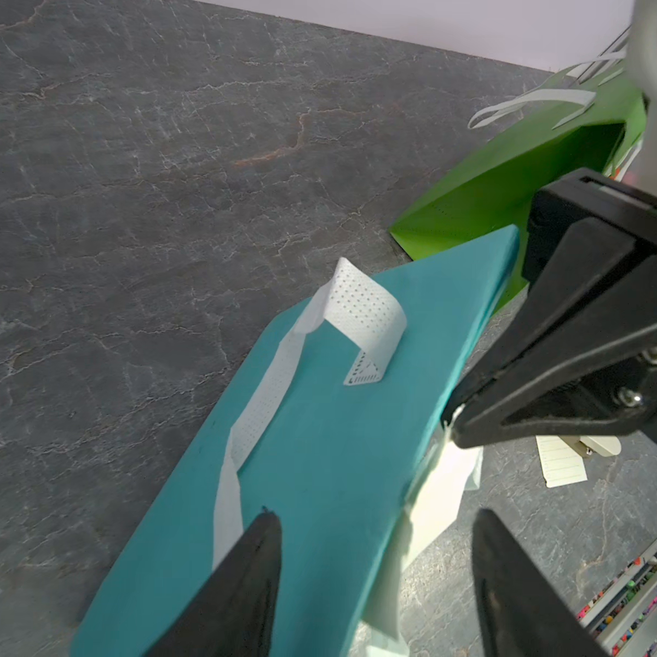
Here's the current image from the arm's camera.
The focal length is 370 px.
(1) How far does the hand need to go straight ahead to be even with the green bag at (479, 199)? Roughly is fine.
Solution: 28 cm
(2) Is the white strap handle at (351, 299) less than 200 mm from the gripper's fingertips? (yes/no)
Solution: yes
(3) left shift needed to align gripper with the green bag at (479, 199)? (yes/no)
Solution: no
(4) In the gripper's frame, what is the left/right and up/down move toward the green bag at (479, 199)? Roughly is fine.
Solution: right 10 cm and up 3 cm
